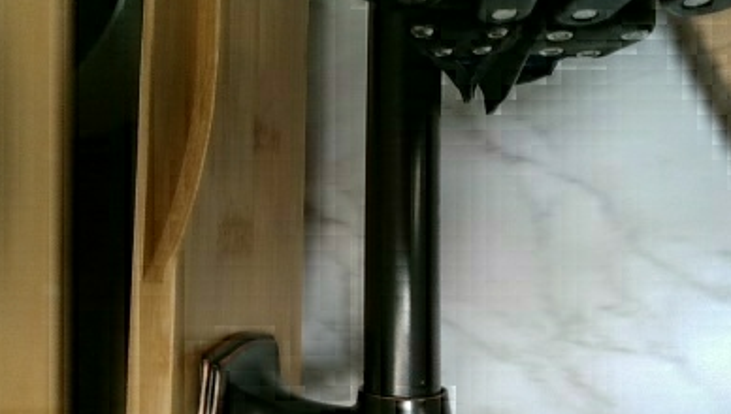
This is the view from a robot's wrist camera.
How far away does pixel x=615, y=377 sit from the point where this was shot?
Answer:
24.1 cm
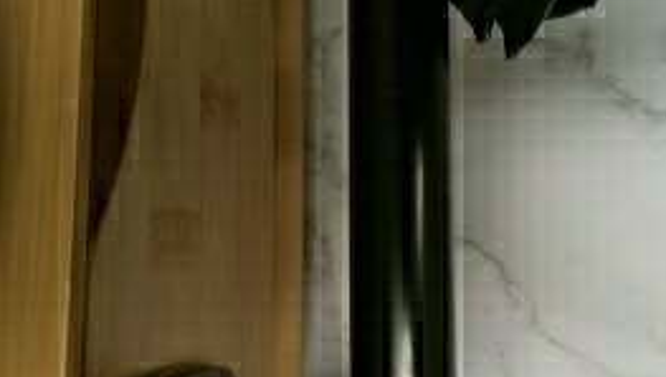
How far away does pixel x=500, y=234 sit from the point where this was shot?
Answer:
25.0 cm
